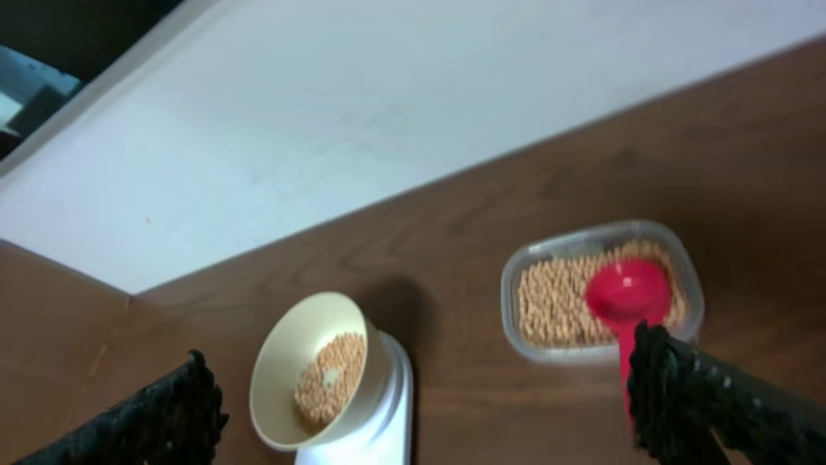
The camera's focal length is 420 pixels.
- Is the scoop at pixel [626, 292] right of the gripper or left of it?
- That's right.
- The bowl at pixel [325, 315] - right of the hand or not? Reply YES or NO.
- NO
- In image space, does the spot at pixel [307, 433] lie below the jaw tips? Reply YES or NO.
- YES.
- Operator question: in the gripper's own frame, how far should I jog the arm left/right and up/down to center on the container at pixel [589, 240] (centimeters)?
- Move 16.8 cm to the right and 10.2 cm down.
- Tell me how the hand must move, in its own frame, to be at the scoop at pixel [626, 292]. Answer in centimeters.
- The hand-frame displacement from the fingertips to the scoop at pixel [626, 292] is 18.8 cm to the right, 12.9 cm down and 23.7 cm forward.
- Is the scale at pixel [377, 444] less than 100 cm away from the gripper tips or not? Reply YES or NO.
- YES
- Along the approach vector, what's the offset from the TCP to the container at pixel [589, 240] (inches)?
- About 11.2 in, forward only.
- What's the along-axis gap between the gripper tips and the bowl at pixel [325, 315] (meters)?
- Something like 0.351 m.
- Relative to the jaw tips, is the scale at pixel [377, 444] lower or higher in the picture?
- The scale at pixel [377, 444] is lower in the picture.
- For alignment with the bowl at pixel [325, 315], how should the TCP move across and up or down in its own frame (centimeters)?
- To center the bowl at pixel [325, 315] on the tool axis, the gripper moves 10.4 cm to the left and 23.7 cm down.
